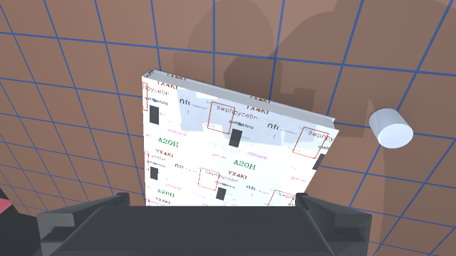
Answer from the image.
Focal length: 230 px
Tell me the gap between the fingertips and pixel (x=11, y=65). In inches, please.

10.4 in

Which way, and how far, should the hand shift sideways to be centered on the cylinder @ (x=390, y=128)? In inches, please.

5.0 in right

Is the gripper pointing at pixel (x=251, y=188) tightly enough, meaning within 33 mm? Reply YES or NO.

NO

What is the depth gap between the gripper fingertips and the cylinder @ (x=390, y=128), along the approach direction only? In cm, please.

3.2 cm

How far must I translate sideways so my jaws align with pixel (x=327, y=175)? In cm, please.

10.8 cm right

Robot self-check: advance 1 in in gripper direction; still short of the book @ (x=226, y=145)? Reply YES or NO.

YES

